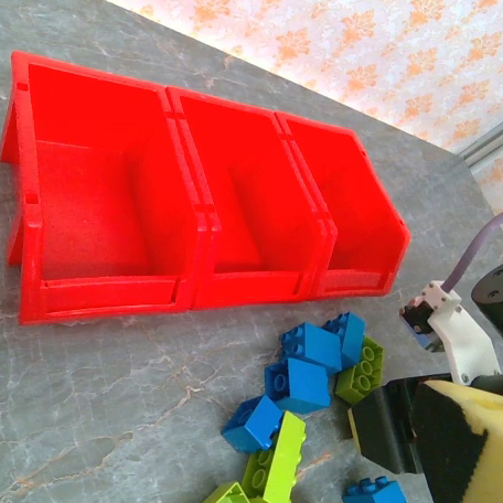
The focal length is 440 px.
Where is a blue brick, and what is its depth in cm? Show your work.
Location: (297, 382)
Opposite edges: (266, 385), (328, 385)
Span in the image = 328 - 266 = 62 px
Actual span ≈ 4.9 cm
Distance = focal length × actual span / span in the image = 440 × 4.9 / 62 = 34.8 cm
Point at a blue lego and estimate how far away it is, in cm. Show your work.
Location: (249, 430)
Opposite edges: (237, 450), (271, 401)
Span in the image = √((271 - 237)² + (450 - 401)²) = 60 px
Actual span ≈ 4.3 cm
Distance = focal length × actual span / span in the image = 440 × 4.3 / 60 = 31.5 cm
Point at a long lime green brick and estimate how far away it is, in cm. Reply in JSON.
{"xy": [269, 478], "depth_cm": 28.2}
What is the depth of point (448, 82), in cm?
72.3
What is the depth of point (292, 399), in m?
0.33
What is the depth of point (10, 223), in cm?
31.8
